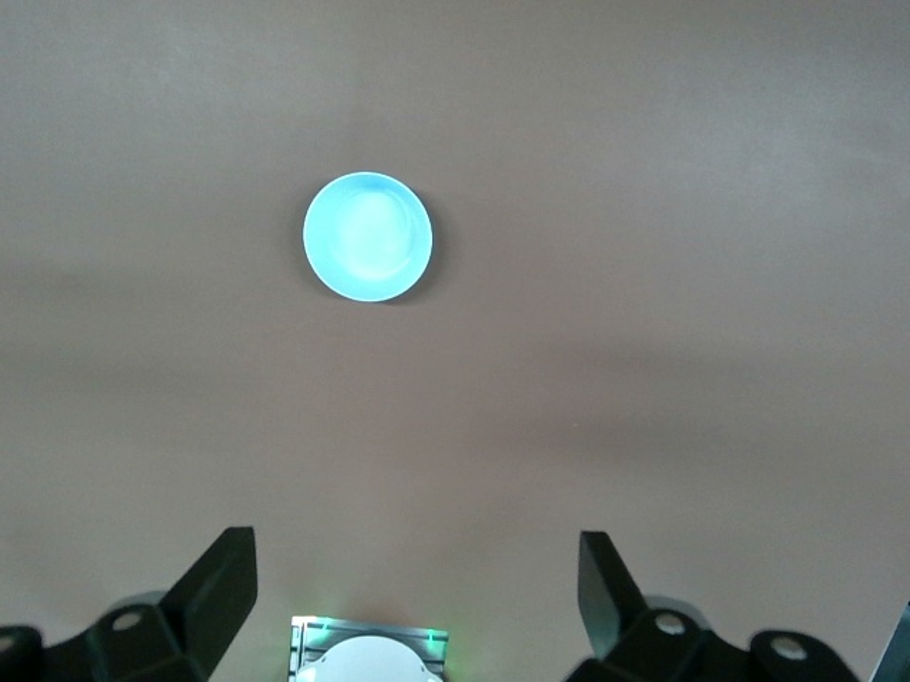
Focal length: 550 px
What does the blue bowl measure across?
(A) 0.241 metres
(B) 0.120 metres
B
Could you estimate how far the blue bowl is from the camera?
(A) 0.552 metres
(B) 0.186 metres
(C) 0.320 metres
A
